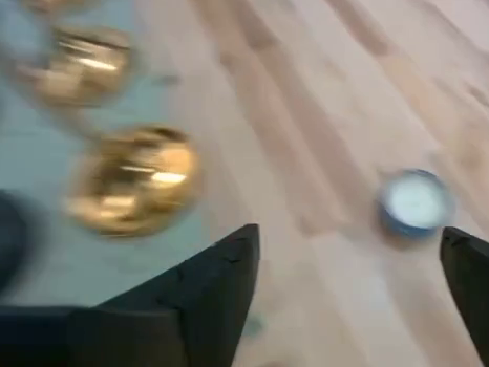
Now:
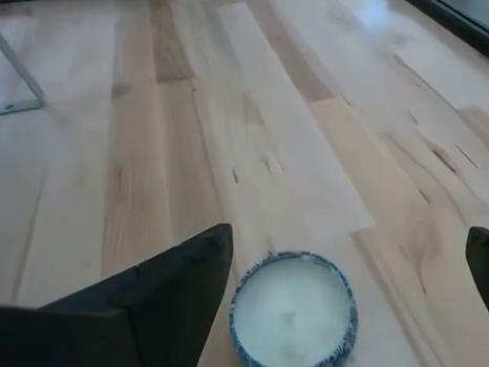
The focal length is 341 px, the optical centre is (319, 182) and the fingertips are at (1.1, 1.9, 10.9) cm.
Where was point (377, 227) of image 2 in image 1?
[443, 148]
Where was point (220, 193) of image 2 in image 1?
[334, 132]
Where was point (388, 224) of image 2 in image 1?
[449, 146]
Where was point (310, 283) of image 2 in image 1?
[424, 186]
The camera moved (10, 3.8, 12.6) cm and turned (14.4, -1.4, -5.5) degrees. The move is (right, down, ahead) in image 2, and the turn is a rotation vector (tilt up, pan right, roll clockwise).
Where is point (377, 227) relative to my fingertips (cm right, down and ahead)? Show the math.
In image 1: (443, 148)
Lens distortion: small
With the camera's turn undone = (443, 148) rotated by (-14.4, 1.4, 5.5) degrees = (453, 247)
Disparity in x = 453 - 377 = 76 px
Pixels from centre = 453 - 319 = 134 px
Depth = (focal length × move right - pixels from centre × move ahead) / disparity = (341 × 10 - 134 × 12.6) / 76 = (3410 - 1688.4) / 76 = 1721.6 / 76 = 22.7 cm
Right of the camera = (x - centre x) × depth / focal length = (377 - 319) × 22.7 / 341 = 3.9 cm
Down from the camera = (y - centre y) × depth / focal length = (227 - 182) × 22.7 / 341 = 3.0 cm
Offset = (right, down, depth) - fingertips = (3.9, 3.0, 22.7) - (1.1, 1.9, 10.9) = (2.8, 1.1, 11.8) cm
Between the fingers? no
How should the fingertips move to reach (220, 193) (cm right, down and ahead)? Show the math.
In image 1: (334, 132)
Lens distortion: small
With the camera's turn undone = (334, 132) rotated by (-14.4, 1.4, 5.5) degrees = (343, 220)
Disparity in x = 343 - 220 = 123 px
Pixels from centre = 343 - 319 = 24 px
Depth = (focal length × move right - pixels from centre × move ahead) / disparity = (341 × 10 - 24 × 12.6) / 123 = (3410 - 302.4) / 123 = 3107.6 / 123 = 25.3 cm
Right of the camera = (x - centre x) × depth / focal length = (220 - 319) × 25.3 / 341 = -7.3 cm
Down from the camera = (y - centre y) × depth / focal length = (193 - 182) × 25.3 / 341 = 0.8 cm
Offset = (right, down, depth) - fingertips = (-7.3, 0.8, 25.3) - (1.1, 1.9, 10.9) = (-8.4, -1.1, 14.4) cm
Between the fingers? no
